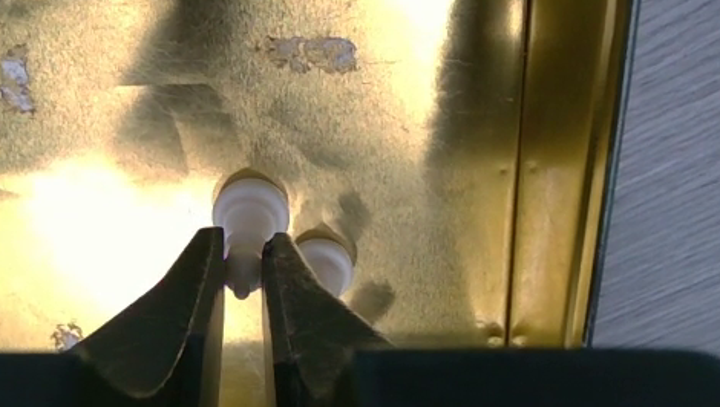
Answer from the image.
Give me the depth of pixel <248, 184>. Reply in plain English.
Depth: 6.5 inches.
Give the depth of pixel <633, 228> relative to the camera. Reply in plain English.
Looks like 7.4 inches.
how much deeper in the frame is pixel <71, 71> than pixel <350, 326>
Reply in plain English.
I'd say 2.4 inches.
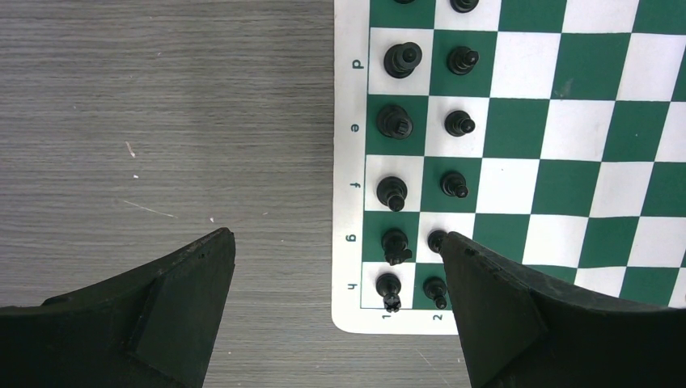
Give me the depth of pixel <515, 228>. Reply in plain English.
Depth: 9.2 inches.
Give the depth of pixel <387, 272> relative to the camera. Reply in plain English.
Looks like 9.6 inches.
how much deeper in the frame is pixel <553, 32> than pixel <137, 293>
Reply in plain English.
I'd say 4.7 inches.
